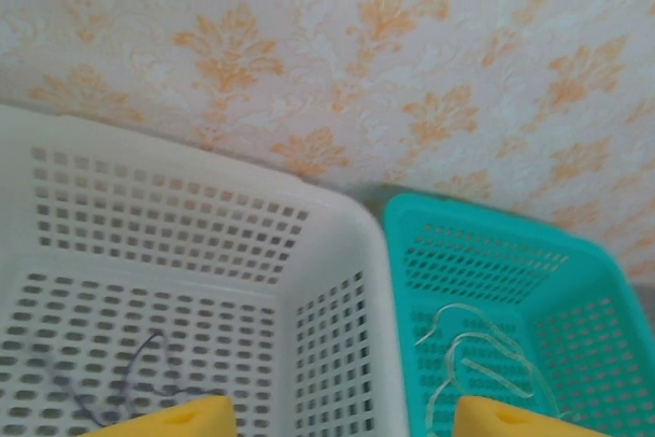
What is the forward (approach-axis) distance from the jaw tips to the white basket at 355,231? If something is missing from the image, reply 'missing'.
Only counting the approach direction, the white basket at 355,231 is forward of the fingertip plane by 20.0 centimeters.
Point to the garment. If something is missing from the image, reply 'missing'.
missing
